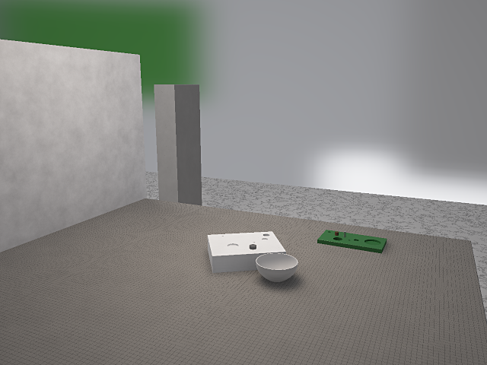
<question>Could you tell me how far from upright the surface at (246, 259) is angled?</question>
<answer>0°</answer>
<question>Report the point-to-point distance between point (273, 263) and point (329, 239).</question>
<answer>253 mm</answer>
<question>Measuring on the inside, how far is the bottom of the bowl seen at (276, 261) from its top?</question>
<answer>39 mm</answer>
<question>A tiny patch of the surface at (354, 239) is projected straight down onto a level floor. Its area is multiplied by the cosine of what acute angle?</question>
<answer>1°</answer>
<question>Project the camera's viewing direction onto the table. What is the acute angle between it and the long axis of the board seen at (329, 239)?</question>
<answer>64°</answer>
